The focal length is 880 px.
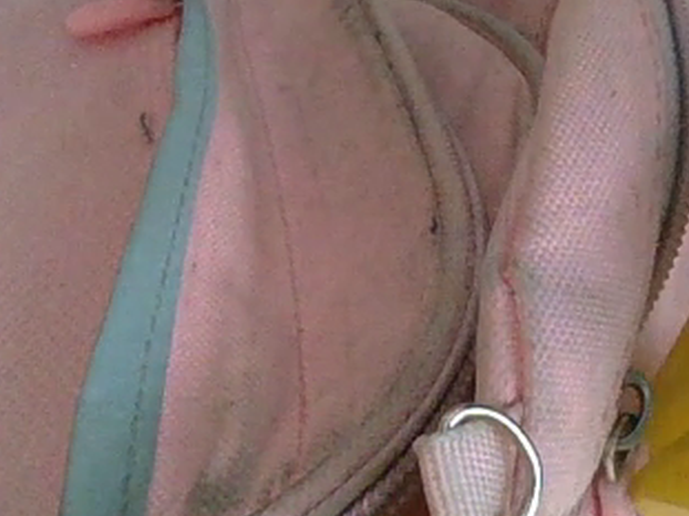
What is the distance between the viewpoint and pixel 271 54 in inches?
7.73

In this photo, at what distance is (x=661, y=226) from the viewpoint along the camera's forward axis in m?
0.11

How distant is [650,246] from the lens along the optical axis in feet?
0.34

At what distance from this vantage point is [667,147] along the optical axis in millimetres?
108

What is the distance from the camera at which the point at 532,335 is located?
90mm

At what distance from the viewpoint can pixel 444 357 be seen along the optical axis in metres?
0.11

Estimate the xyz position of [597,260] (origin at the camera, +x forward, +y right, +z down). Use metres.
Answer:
(0.098, 0.029, 0.000)

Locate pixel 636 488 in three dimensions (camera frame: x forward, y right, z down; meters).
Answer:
(0.111, 0.039, 0.031)

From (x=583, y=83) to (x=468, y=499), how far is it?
53 millimetres

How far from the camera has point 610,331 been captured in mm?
97

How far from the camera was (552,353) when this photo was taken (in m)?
0.09

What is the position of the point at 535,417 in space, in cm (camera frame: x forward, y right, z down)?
(8.7, 1.9, 1.6)

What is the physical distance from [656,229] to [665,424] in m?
0.03

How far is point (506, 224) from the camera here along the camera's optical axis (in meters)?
0.10
